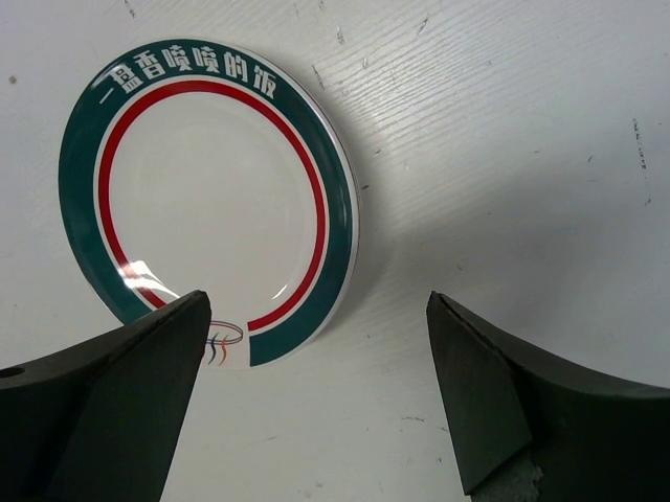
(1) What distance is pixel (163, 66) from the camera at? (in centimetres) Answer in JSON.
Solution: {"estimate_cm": 22.6}
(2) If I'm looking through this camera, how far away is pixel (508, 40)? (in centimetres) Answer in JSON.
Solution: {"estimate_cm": 20.5}
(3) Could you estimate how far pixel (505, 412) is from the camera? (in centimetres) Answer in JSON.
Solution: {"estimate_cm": 8.4}
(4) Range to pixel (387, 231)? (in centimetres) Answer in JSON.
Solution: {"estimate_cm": 24.8}
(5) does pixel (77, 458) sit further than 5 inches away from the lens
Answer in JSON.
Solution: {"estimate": false}
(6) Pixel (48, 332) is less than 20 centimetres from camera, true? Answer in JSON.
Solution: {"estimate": false}
